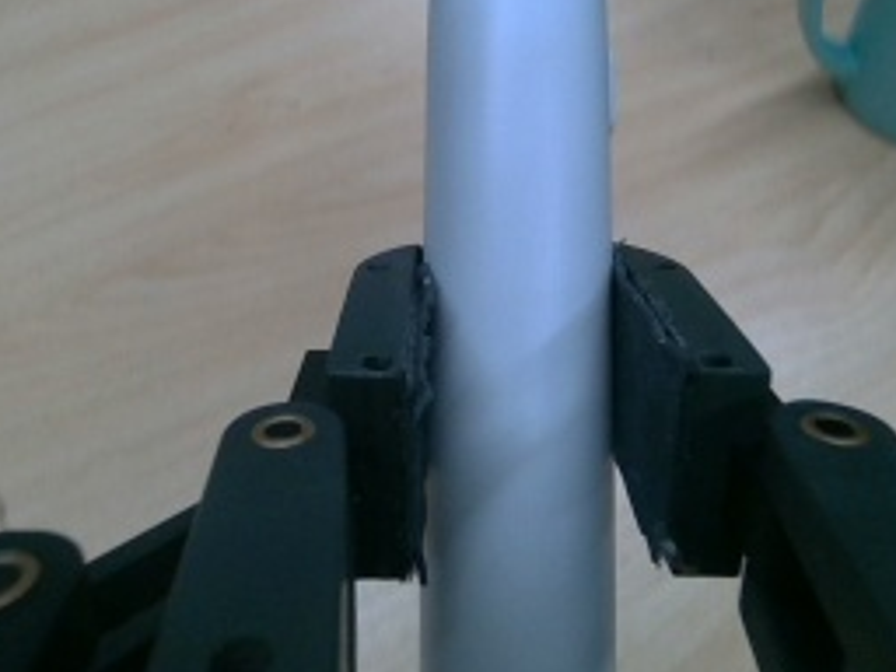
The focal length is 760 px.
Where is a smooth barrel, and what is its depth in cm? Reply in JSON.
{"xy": [519, 229], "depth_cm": 9.3}
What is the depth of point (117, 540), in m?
0.227
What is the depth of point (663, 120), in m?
0.314
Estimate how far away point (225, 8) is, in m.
0.355
